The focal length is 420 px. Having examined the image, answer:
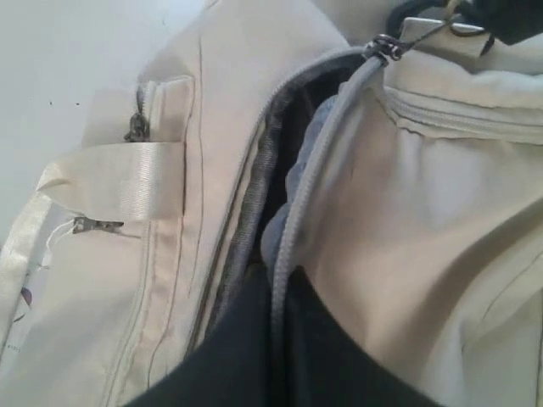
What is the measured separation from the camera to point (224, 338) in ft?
0.261

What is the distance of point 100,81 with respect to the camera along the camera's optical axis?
1.251 feet

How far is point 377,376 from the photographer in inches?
2.65

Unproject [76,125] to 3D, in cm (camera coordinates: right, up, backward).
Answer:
(-16.9, 5.1, -36.7)

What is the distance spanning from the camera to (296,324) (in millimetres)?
85

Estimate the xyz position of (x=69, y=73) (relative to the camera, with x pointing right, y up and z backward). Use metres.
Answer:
(-0.184, 0.102, -0.386)

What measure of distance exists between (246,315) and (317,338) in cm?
1.7

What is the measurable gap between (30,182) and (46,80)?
10.0 cm

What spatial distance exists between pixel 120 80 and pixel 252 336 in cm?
34.9

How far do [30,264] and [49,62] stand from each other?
0.623 ft

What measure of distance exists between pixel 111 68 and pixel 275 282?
345 millimetres

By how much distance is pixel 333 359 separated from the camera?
0.072 meters

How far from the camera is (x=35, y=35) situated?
401mm

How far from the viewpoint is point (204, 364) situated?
0.233 ft

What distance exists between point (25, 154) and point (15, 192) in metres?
0.035

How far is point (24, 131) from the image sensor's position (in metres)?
0.368

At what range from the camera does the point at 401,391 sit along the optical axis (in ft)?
0.206

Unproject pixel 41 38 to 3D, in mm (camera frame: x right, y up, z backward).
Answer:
(-217, 138, -400)
